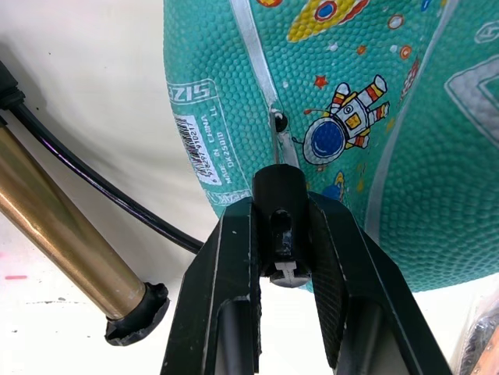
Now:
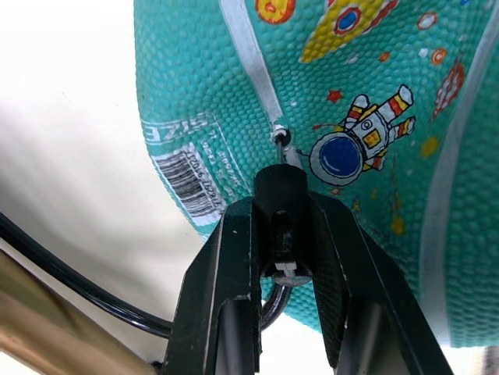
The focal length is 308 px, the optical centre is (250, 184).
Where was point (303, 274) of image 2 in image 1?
on the gripper
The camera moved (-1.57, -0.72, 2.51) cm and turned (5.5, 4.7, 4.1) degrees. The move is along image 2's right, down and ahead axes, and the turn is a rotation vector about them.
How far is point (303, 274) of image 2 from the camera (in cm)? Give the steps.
Same point in image 1: it moves with the camera, so can't triangulate
Depth by eye ≈ 8.6 cm
